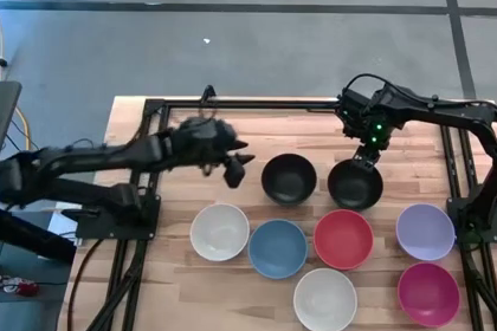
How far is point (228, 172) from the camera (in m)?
0.875
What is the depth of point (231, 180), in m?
0.871
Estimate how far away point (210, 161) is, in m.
0.878
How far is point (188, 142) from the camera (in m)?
0.791
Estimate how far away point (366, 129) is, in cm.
90.3
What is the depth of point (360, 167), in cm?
91.4
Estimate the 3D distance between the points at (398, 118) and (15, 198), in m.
0.743
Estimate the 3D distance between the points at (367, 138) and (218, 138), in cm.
35.8
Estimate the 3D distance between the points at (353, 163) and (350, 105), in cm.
14.5
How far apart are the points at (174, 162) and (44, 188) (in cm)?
23.8
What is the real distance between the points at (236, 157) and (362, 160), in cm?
30.6
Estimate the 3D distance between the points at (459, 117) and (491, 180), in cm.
19.5
